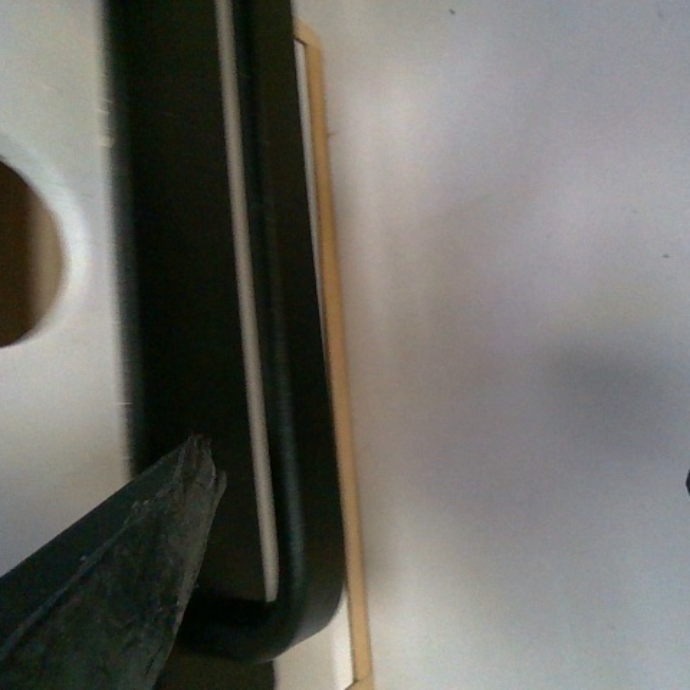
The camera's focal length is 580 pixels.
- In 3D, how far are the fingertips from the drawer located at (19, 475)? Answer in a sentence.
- Measured at the fingertips, my distance to the drawer located at (19, 475) is 7.6 cm.
